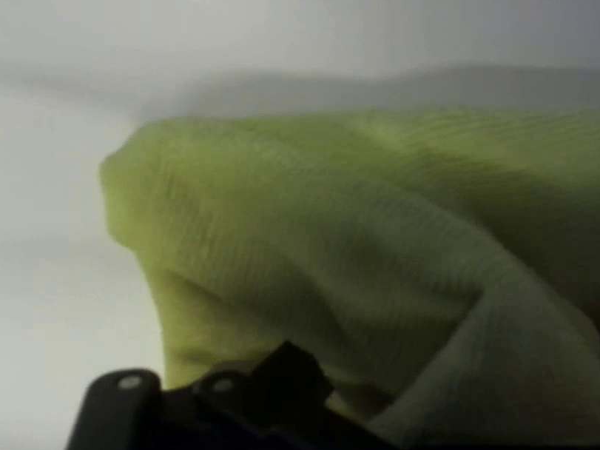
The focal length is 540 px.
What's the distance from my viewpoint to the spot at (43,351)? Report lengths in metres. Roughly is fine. Maybe 0.16 m.
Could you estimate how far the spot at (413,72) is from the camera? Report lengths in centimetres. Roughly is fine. I'd estimate 13 cm.
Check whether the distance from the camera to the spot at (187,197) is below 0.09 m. No.
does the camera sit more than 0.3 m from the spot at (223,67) No.
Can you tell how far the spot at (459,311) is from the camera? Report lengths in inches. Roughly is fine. About 5 in from the camera.
